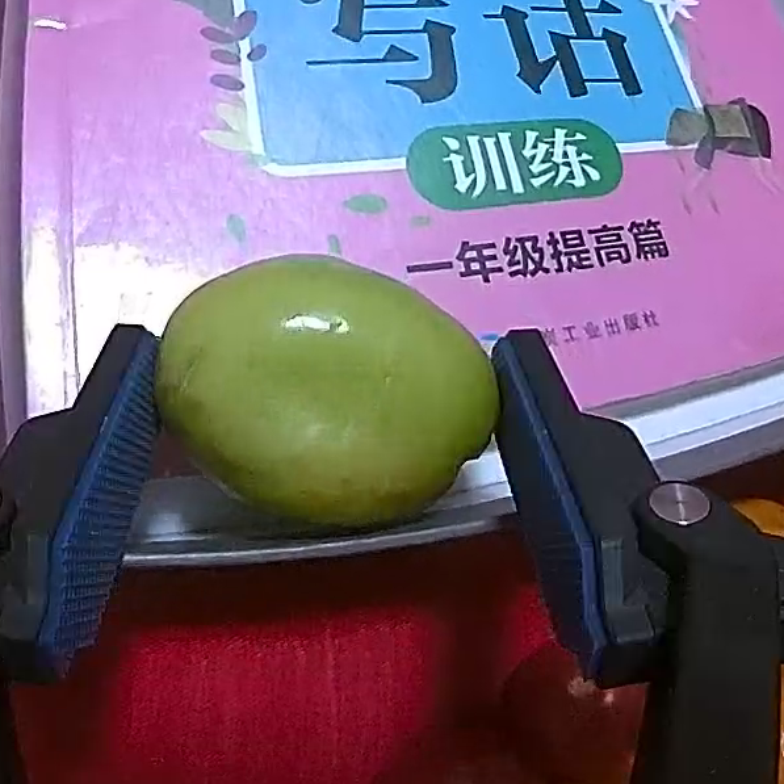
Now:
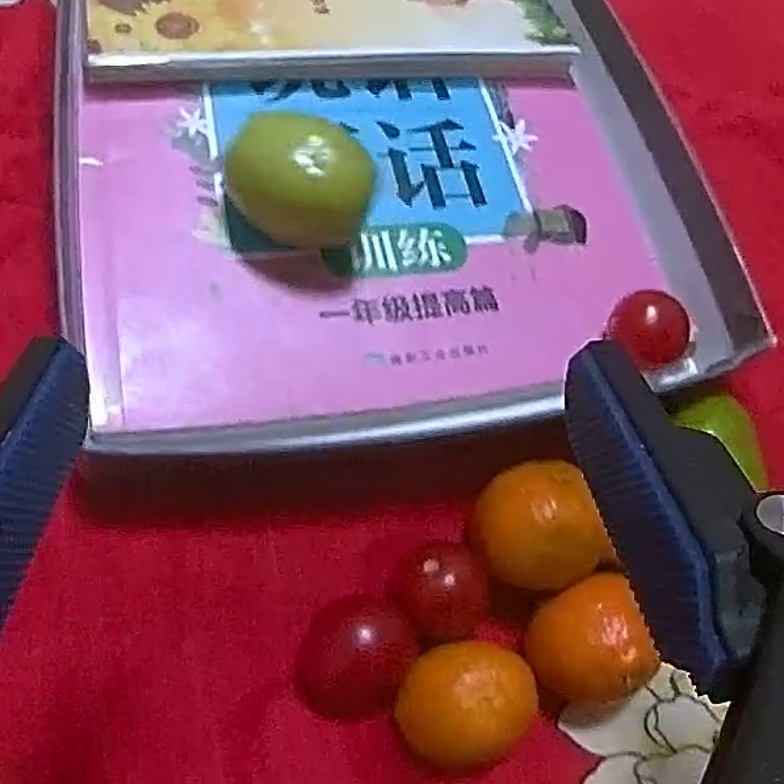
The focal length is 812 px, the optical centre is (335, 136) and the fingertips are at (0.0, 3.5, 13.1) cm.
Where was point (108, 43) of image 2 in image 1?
out of view
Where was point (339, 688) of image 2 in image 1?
out of view
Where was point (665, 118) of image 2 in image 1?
out of view
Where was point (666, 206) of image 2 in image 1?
out of view
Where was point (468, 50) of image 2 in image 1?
out of view
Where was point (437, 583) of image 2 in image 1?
[575, 702]
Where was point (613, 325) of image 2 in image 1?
out of view
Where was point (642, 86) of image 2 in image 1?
out of view
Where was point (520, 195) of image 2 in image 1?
[685, 82]
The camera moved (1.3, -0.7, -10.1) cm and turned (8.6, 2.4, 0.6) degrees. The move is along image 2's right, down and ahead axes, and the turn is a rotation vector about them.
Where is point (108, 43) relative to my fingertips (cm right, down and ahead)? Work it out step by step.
In image 1: out of view, so can't triangulate
Depth by eye ~ 28.5 cm
Right of the camera ~ -8.2 cm
Down from the camera ~ -3.4 cm
From the fingertips = (right, down, depth) - fingertips = (-8.2, -3.4, 28.5) - (0.0, 3.5, 13.1) = (-8.2, -6.9, 15.4) cm
Is that point where the fingertips would close? no
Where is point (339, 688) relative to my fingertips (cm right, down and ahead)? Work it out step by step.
In image 1: out of view, so can't triangulate
Depth by eye ~ 17.6 cm
Right of the camera ~ 0.1 cm
Down from the camera ~ 14.4 cm
From the fingertips = (right, down, depth) - fingertips = (0.1, 14.4, 17.6) - (0.0, 3.5, 13.1) = (0.1, 10.9, 4.5) cm
Is that point where the fingertips would close? no
